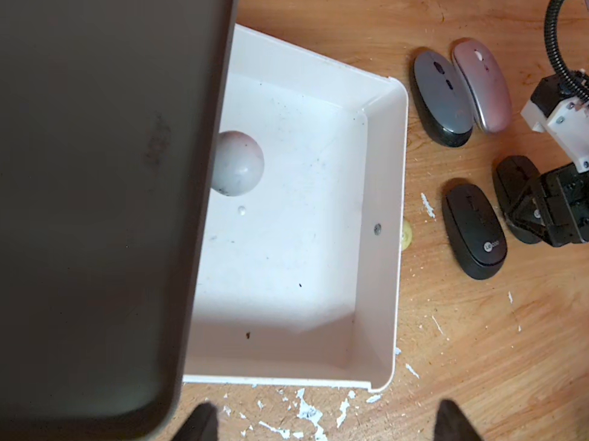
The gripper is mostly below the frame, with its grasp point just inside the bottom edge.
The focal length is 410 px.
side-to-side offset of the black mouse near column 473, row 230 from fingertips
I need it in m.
Right 0.160 metres.
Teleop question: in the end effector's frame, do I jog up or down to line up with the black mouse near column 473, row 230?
Down.
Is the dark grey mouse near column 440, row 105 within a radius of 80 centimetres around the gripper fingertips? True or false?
True.
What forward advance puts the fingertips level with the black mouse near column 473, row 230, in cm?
About 30.7 centimetres.
